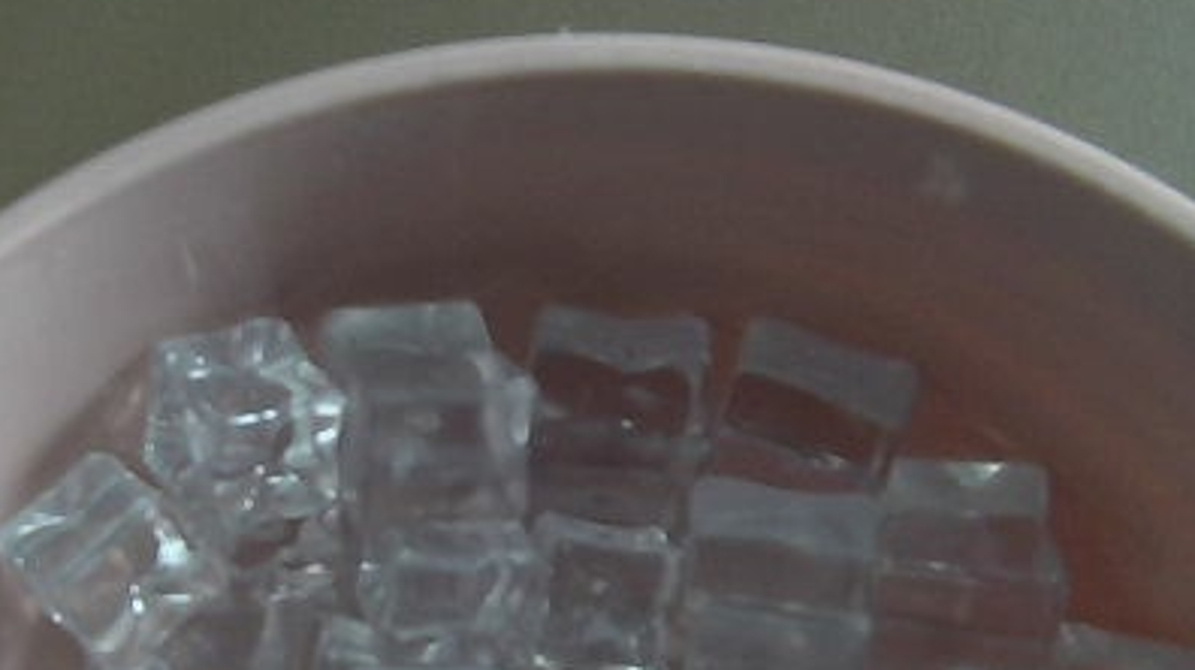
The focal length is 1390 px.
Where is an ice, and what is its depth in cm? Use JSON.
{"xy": [98, 547], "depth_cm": 17.2}
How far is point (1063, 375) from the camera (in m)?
0.158
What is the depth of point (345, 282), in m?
0.168
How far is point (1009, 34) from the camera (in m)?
0.225
